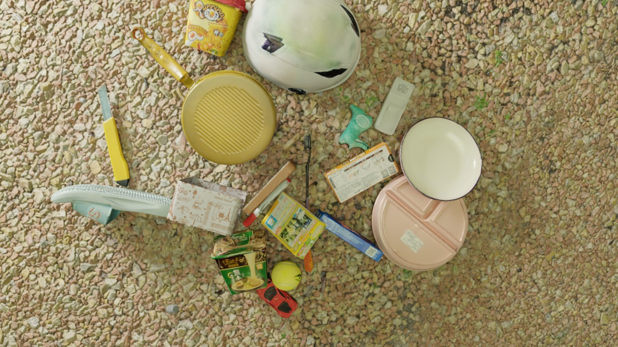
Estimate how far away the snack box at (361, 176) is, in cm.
98.8
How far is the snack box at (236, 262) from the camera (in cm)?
95.4
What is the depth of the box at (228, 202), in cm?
90.4
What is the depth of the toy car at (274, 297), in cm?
100.1
